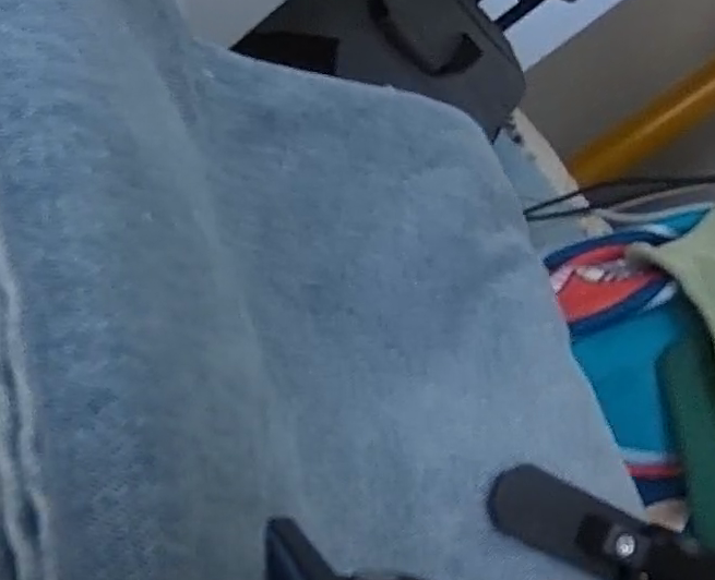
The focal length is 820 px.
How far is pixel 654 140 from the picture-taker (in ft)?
3.47

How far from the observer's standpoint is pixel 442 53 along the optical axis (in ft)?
2.71

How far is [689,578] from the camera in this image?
0.18m

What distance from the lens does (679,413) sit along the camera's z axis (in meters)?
0.43

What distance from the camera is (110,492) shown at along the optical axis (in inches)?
3.57

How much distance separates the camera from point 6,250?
97mm

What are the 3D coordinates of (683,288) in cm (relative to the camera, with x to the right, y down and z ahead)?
(19.0, -0.4, 44.0)

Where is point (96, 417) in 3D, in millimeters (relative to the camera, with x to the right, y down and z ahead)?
(-31, 15, 93)

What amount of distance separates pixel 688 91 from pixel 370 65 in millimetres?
509

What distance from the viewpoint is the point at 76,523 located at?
0.289ft

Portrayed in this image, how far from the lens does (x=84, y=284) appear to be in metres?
0.10

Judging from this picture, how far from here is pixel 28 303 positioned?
0.312ft

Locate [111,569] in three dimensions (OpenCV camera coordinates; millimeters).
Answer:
(-28, 33, 88)
